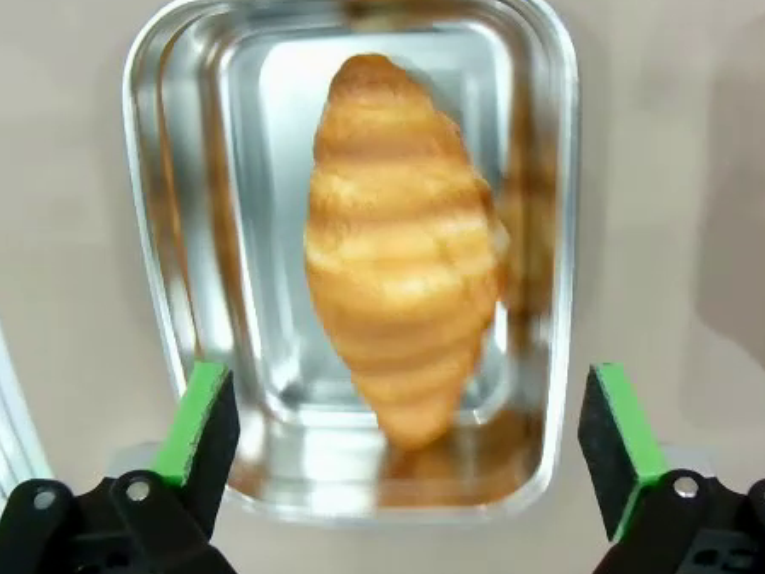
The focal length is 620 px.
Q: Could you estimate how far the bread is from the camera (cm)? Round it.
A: 18cm.
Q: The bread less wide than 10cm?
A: Yes.
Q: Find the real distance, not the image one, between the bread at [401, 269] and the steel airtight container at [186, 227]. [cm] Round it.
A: 8cm.
